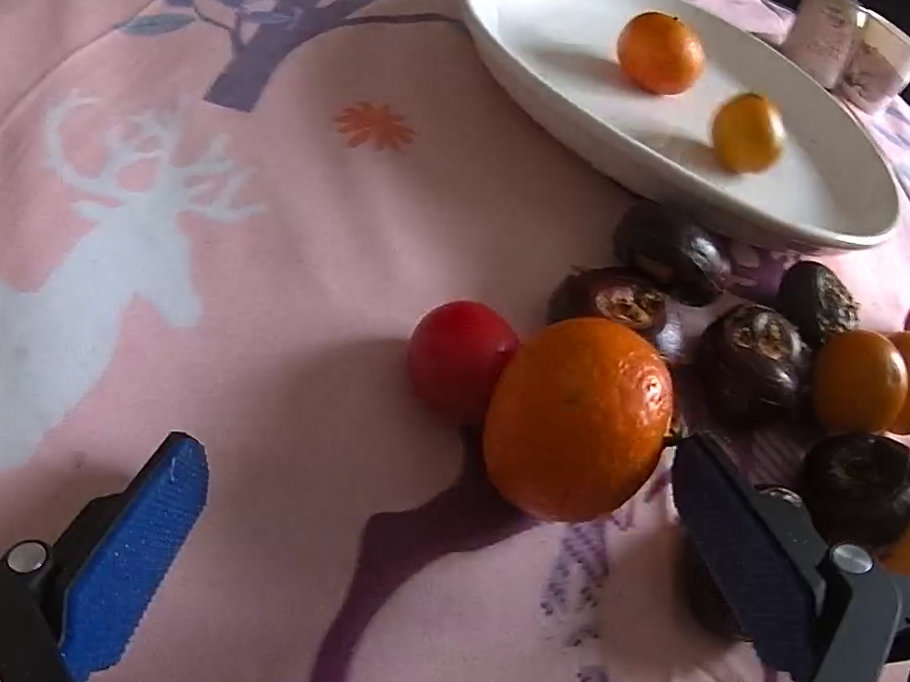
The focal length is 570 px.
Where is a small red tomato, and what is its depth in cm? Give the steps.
Pixel: (461, 346)
Opposite edges: (432, 410), (481, 305)
Size in the image = sqrt((481 - 432)^2 + (410 - 305)^2) = 116 px
Real size: about 2.8 cm
Depth = focal length * real size / size in the image = 570 * 2.8 / 116 = 13.8 cm
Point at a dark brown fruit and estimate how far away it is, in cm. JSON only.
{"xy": [814, 296], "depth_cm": 17.2}
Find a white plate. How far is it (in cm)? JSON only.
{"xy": [543, 22], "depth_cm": 29.7}
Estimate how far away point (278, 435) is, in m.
0.131
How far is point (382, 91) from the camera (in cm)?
23.4
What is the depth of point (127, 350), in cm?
13.5
